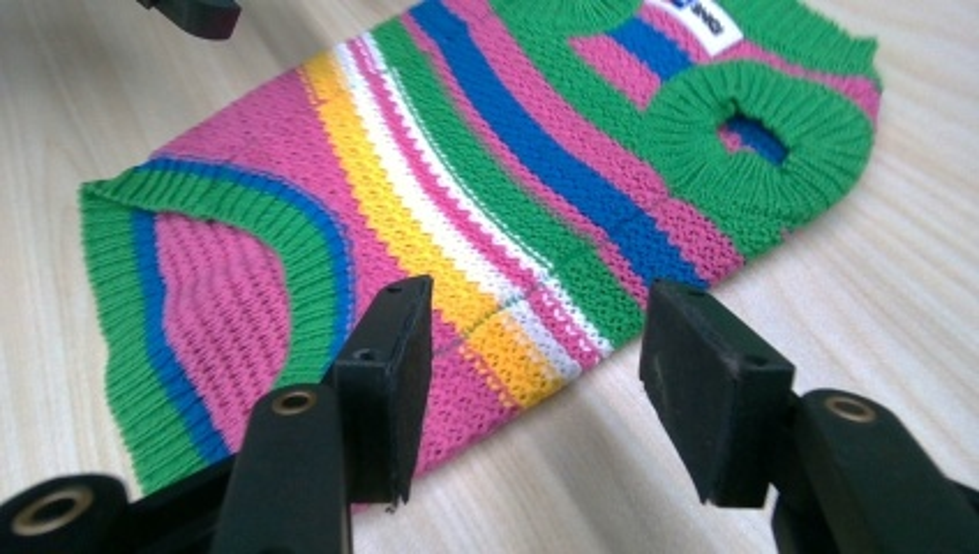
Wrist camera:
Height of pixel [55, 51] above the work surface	0 mm
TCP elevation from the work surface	38 mm
